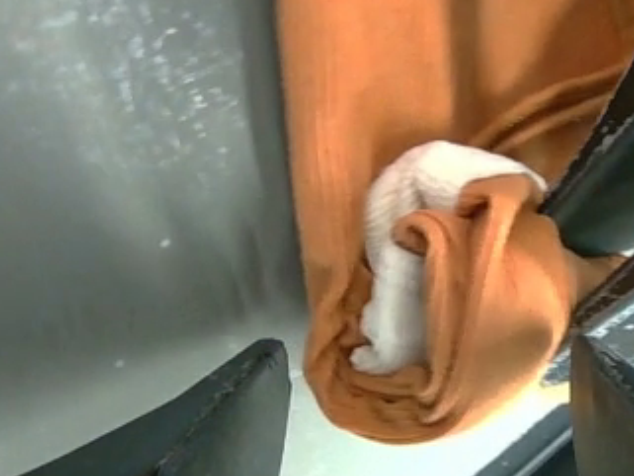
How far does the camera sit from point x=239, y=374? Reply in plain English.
Point x=239, y=374 appears at a camera distance of 12.4 centimeters.
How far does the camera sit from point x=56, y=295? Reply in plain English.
Point x=56, y=295 appears at a camera distance of 13.4 centimeters.
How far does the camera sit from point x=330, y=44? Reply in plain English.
Point x=330, y=44 appears at a camera distance of 13.7 centimeters.
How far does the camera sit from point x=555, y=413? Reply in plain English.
Point x=555, y=413 appears at a camera distance of 24.6 centimeters.
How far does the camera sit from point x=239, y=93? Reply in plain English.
Point x=239, y=93 appears at a camera distance of 14.3 centimeters.
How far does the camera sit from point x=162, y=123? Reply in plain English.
Point x=162, y=123 appears at a camera distance of 13.7 centimeters.
